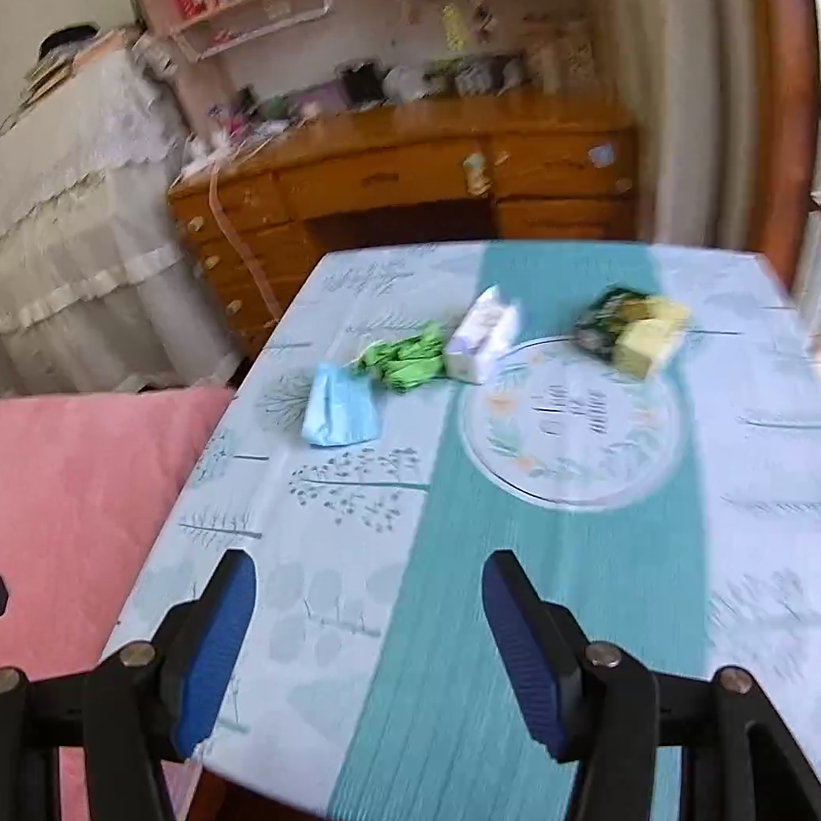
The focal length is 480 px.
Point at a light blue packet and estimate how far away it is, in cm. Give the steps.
Location: (340, 407)
Edge pixels: (306, 404), (377, 404)
Apparent span = 377 - 306 = 71 px
True span ≈ 6.6 cm
Distance = focal length · true span / apparent span = 480 · 6.6 / 71 = 44.6 cm
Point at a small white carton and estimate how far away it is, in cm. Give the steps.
Location: (481, 343)
Edge pixels: (461, 322), (505, 355)
Apparent span = √((505 - 461)² + (355 - 322)²) = 55 px
True span ≈ 5.4 cm
Distance = focal length · true span / apparent span = 480 · 5.4 / 55 = 47.1 cm
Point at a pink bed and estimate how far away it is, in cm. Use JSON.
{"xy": [42, 473], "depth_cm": 77.5}
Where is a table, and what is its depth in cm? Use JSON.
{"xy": [760, 598], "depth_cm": 24.6}
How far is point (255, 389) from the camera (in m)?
0.54
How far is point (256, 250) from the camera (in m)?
1.20
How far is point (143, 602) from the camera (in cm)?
38.5
